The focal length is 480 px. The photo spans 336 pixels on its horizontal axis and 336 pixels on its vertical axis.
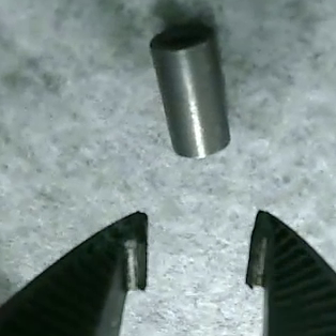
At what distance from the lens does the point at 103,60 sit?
14.6cm

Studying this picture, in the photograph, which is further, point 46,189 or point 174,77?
point 46,189

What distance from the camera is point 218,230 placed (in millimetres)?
174

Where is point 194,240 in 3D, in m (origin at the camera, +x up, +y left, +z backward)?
(-0.027, -0.010, -0.179)

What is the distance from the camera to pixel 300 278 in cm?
10.4

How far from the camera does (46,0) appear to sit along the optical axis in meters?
0.139

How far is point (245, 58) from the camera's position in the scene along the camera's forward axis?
136 millimetres

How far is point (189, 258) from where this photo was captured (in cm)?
18.5

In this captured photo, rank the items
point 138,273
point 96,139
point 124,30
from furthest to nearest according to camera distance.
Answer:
point 96,139
point 124,30
point 138,273

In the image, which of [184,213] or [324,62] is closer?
[324,62]

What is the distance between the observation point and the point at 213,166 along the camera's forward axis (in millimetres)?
159

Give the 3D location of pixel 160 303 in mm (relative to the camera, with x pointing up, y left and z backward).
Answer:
(-56, 3, -203)

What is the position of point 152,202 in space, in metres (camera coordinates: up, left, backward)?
(-0.012, 0.006, -0.174)

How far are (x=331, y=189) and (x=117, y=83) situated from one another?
0.248ft

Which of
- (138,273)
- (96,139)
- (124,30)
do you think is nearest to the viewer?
(138,273)

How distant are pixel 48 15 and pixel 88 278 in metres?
0.081

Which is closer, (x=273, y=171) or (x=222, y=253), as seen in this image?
(x=273, y=171)

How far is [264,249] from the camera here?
119 mm

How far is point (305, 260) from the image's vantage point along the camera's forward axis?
0.110 metres

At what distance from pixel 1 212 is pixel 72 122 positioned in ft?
0.183

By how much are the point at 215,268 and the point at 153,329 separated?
0.160ft

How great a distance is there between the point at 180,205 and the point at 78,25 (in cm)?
7.0
